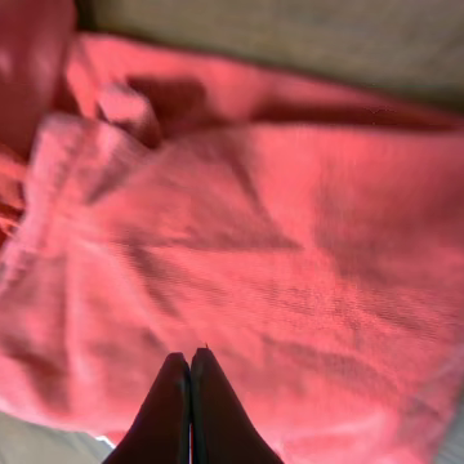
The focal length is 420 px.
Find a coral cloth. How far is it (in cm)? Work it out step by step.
Position in the image: (80, 204)
Edges: (65, 428), (176, 51)
Size in the image = √((176 − 65)² + (428 − 51)²) = 393 px
Real size ≈ 20.5 cm
Distance = focal length × real size ÷ size in the image = 420 × 20.5 ÷ 393 = 21.9 cm
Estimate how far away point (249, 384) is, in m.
0.185
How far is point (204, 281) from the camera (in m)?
0.195
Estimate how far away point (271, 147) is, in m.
0.180
